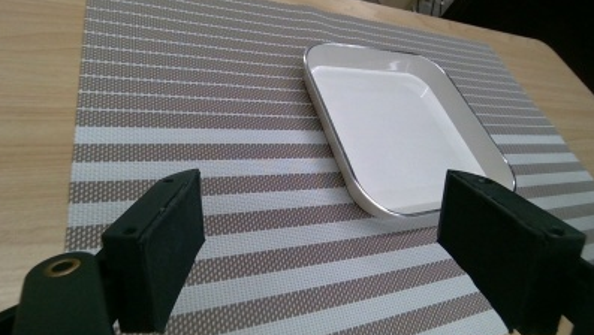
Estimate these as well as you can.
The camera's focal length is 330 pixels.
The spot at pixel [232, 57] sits 24.1 centimetres from the camera.
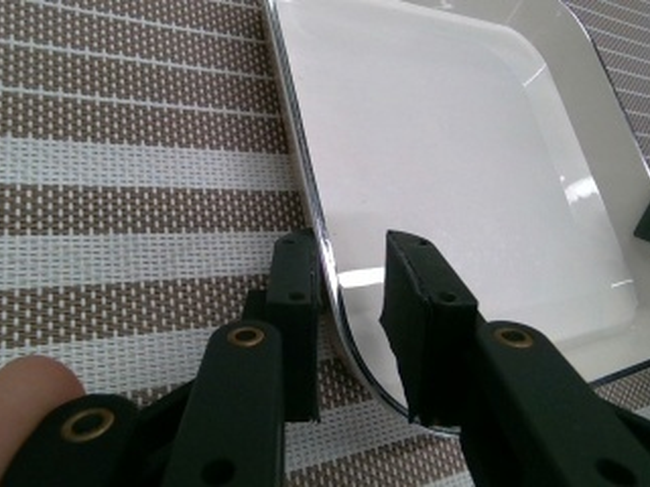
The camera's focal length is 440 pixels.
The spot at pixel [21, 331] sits 8.6 centimetres from the camera.
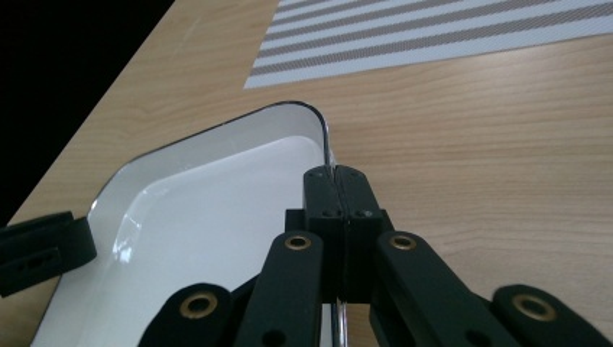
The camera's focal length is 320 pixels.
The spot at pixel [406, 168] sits 16.2 centimetres from the camera.
